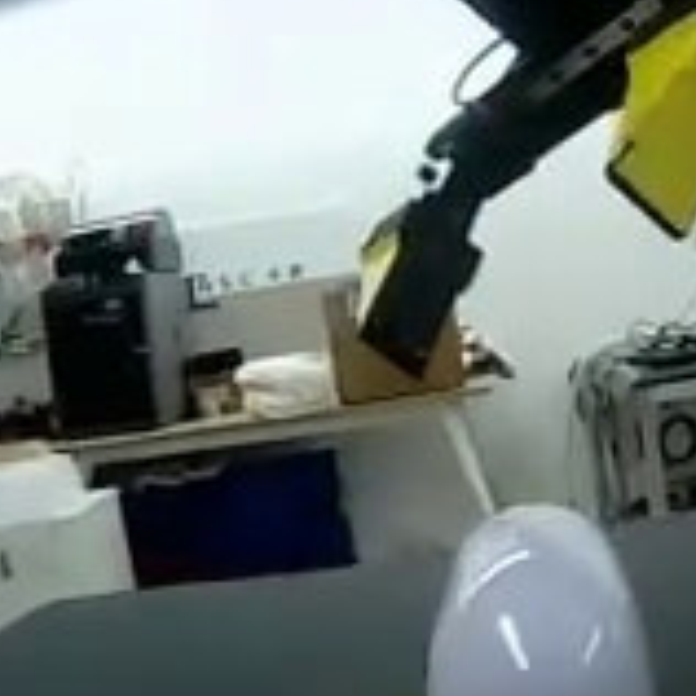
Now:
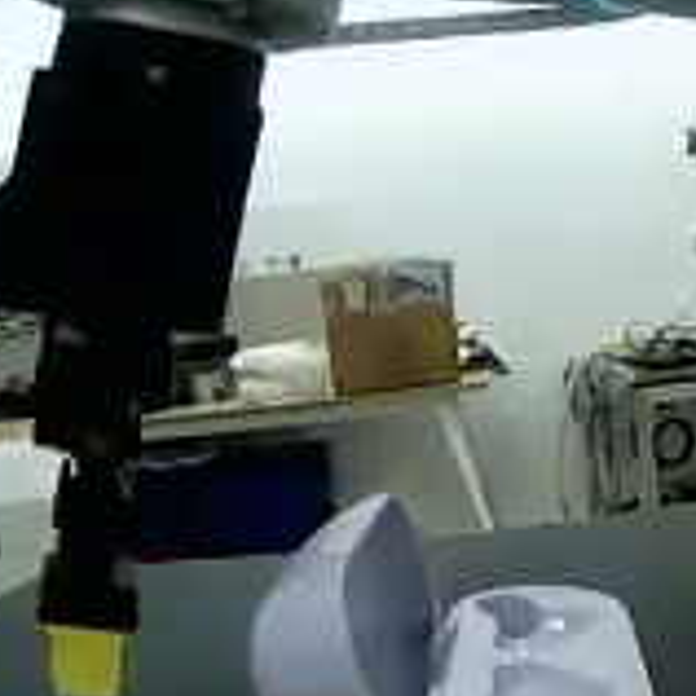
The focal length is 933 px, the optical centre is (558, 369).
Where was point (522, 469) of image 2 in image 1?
[529, 472]
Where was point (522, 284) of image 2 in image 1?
[523, 285]
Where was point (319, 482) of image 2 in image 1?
[327, 492]
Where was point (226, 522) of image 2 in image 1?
[235, 535]
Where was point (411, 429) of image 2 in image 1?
[417, 436]
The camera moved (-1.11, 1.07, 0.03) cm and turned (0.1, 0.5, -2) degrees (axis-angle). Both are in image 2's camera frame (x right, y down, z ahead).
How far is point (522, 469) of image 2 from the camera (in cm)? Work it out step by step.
In image 1: (529, 472)
Lens distortion: small
With the camera's turn undone = (529, 472) rotated by (-0.1, -0.5, 2) degrees = (517, 472)
Shift in x = 517 - 522 = -5 px, too small to triangulate
Depth by eye ≈ 305.2 cm
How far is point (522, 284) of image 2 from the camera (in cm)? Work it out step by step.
In image 1: (523, 285)
Lens distortion: small
With the camera's turn undone = (523, 285) rotated by (-0.1, -0.5, 2) degrees = (518, 285)
Shift in x = 518 - 522 = -4 px, too small to triangulate
Depth by eye ≈ 304.8 cm
